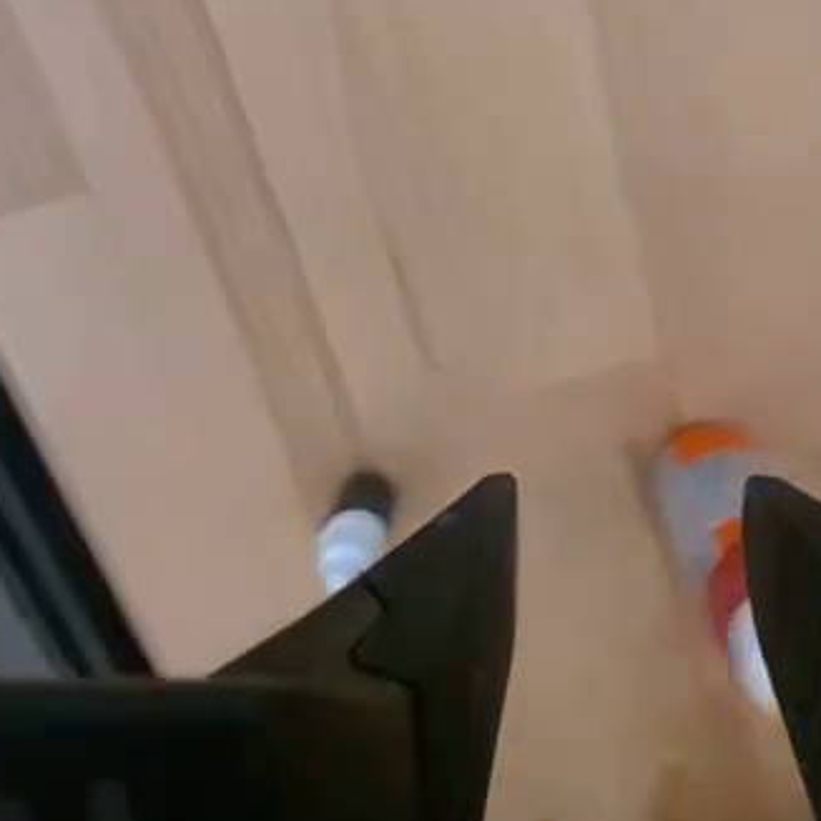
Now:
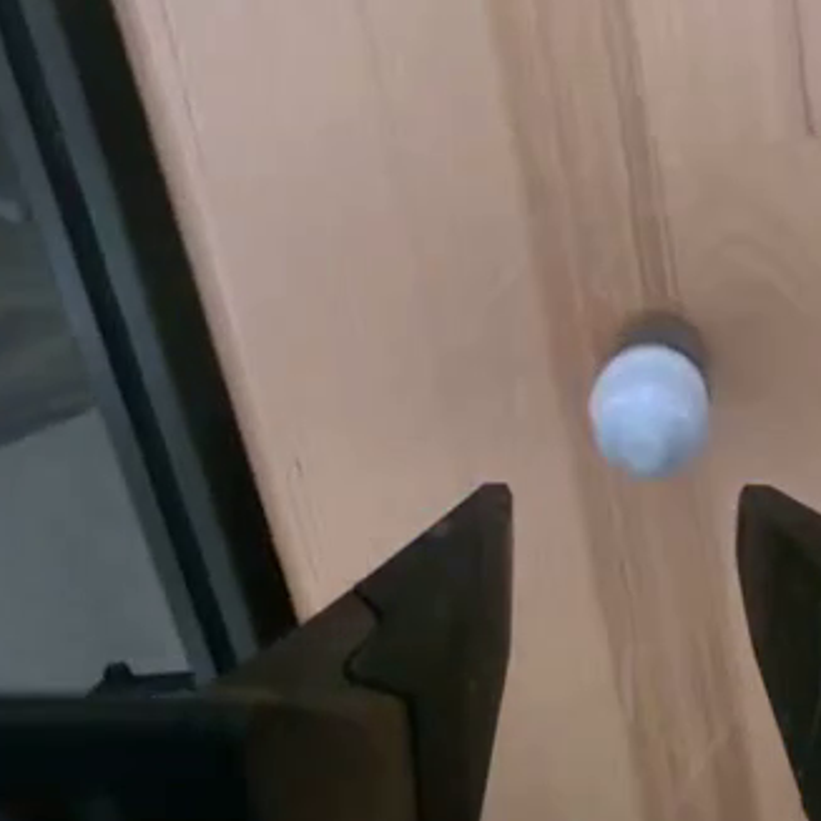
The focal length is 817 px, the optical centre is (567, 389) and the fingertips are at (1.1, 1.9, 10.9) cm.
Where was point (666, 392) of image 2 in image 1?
[358, 542]
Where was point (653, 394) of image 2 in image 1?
[350, 544]
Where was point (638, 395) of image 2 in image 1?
[342, 546]
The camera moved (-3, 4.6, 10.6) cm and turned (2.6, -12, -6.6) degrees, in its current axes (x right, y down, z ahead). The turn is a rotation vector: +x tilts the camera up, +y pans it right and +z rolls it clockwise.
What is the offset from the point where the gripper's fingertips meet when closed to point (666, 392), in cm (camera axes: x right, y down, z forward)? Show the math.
Match in image 1: (358, 542)
Lens distortion: small
Without the rotation = (358, 542) rotated by (-2.6, 12, 6.6) degrees = (514, 560)
Parallax in y = 560 - 392 = 168 px
Pixels from centre = 560 - 389 = 171 px
Depth = (focal length * move down - pixels from centre * move ahead) / parallax = (817 * 4.6 - 171 * 10.6) / 168 = (3758.2 - 1812.6) / 168 = 1945.6 / 168 = 11.6 cm
Right of the camera = (x - centre x) * depth / focal length = (666 - 567) * 11.6 / 817 = 1.4 cm
Down from the camera = (y - centre y) * depth / focal length = (392 - 389) * 11.6 / 817 = 0.0 cm
From the fingertips = (right, down, depth) - fingertips = (1.4, 0.0, 11.6) - (1.1, 1.9, 10.9) = (0.3, -1.9, 0.7) cm
Between the fingers? maybe
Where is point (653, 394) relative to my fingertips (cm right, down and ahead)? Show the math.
Match in image 1: (350, 544)
Lens distortion: small
Without the rotation = (350, 544) rotated by (-2.6, 12, 6.6) degrees = (507, 561)
Parallax in y = 561 - 394 = 167 px
Pixels from centre = 561 - 389 = 172 px
Depth = (focal length * move down - pixels from centre * move ahead) / parallax = (817 * 4.6 - 172 * 10.6) / 167 = (3758.2 - 1823.2) / 167 = 1935 / 167 = 11.6 cm
Right of the camera = (x - centre x) * depth / focal length = (653 - 567) * 11.6 / 817 = 1.2 cm
Down from the camera = (y - centre y) * depth / focal length = (394 - 389) * 11.6 / 817 = 0.1 cm
From the fingertips = (right, down, depth) - fingertips = (1.2, 0.1, 11.6) - (1.1, 1.9, 10.9) = (0.1, -1.8, 0.7) cm
Between the fingers? maybe
